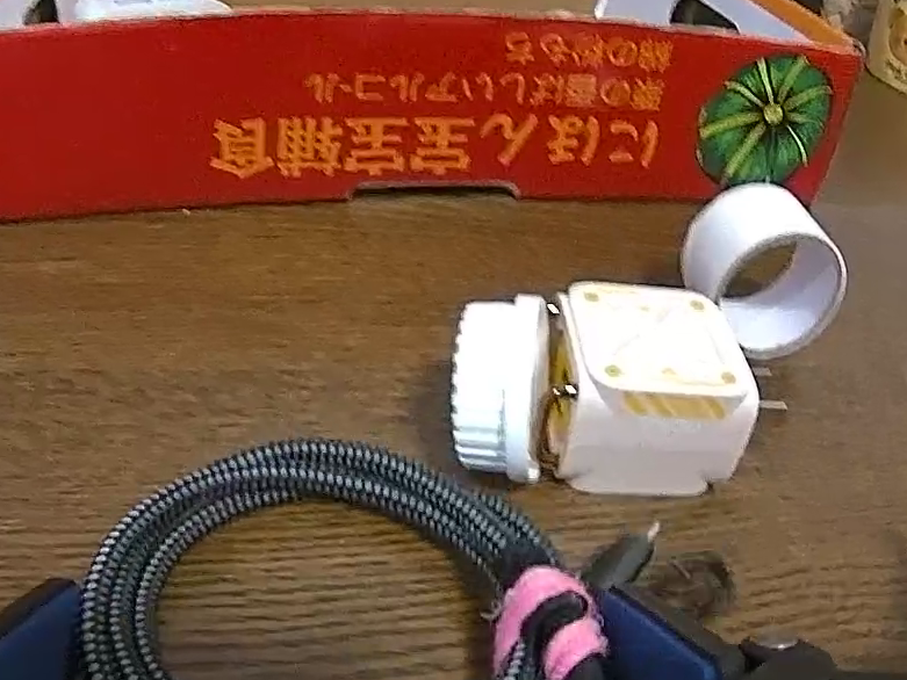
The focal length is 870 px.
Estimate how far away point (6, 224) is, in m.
0.283
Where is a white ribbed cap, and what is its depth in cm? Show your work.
Position in the image: (502, 366)
Edge pixels: (494, 472), (504, 302)
Apparent span = sqrt((504 - 494)^2 + (472 - 302)^2) = 170 px
Physical span ≈ 3.6 cm
Depth = focal length * physical span / apparent span = 870 * 3.6 / 170 = 18.4 cm
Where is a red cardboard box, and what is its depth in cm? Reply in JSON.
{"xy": [527, 51], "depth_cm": 26.0}
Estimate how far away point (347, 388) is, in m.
0.223
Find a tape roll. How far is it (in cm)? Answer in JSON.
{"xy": [741, 224], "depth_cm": 22.0}
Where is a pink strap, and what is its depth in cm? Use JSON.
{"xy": [534, 586], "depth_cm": 14.9}
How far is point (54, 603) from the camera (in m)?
0.133
